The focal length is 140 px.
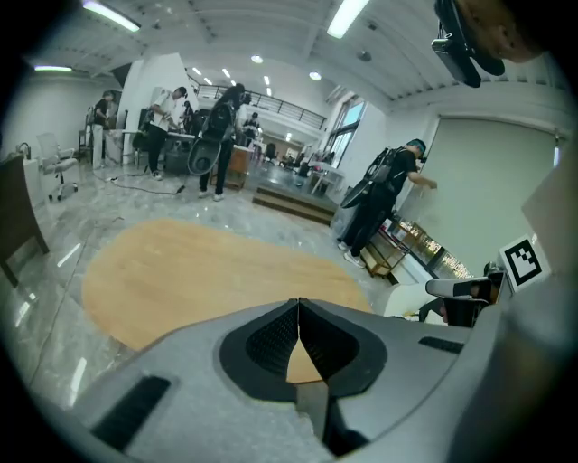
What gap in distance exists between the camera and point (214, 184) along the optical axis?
2.156 metres

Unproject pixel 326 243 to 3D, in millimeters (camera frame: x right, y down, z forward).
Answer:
(443, 167, 1803)

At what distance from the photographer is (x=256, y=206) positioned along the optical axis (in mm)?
2011

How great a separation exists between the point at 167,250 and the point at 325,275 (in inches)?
23.15

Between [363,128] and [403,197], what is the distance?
7.468ft

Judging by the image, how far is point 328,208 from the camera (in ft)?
8.720

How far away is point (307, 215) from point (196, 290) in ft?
6.939

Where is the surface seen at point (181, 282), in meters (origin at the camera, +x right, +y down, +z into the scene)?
(-0.301, 0.139, 0.297)

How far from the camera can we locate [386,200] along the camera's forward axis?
4.129 ft

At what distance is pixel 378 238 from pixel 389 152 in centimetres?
119.1

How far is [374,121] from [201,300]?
400.0cm

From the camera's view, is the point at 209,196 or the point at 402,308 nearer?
the point at 402,308

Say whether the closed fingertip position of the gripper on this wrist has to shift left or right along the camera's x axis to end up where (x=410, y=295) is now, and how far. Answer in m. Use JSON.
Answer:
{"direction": "right", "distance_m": 1.051}

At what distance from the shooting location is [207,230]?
0.516 metres

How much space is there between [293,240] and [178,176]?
2411mm

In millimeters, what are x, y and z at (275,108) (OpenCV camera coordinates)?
(-683, -4528, 4057)

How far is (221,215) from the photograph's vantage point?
146.0 cm

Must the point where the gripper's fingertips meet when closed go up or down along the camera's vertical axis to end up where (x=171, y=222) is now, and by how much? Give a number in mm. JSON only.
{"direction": "up", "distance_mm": 92}

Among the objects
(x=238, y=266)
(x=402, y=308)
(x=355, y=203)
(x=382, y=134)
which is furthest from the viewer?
(x=382, y=134)

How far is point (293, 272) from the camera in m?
0.496

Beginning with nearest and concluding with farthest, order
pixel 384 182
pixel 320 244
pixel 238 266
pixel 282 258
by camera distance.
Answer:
pixel 238 266
pixel 282 258
pixel 384 182
pixel 320 244

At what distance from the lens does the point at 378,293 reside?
4.125 ft

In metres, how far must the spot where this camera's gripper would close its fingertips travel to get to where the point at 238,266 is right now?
0.375

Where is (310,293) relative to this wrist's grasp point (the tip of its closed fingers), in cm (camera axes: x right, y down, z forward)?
(4.8, 15.6, 32.6)

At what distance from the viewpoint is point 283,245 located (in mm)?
1416

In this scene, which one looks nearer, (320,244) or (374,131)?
(320,244)
